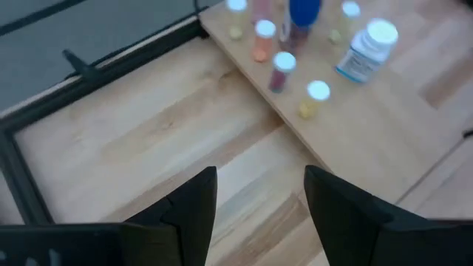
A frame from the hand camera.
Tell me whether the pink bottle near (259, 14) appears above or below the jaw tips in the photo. Above
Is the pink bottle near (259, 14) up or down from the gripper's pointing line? Up
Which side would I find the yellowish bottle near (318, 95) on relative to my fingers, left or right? Right
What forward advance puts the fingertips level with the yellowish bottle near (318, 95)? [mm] Around 186 millimetres
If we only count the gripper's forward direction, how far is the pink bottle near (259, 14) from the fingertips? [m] Around 0.325 metres
